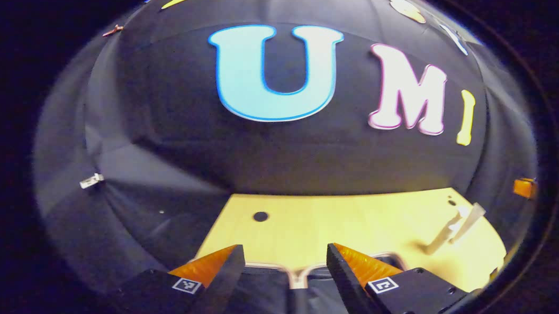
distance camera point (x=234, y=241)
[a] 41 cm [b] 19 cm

a

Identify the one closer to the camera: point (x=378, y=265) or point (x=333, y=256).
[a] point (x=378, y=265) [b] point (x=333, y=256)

a

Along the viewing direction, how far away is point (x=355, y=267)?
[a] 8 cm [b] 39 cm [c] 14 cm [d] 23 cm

a

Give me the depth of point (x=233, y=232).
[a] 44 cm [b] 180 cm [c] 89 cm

a

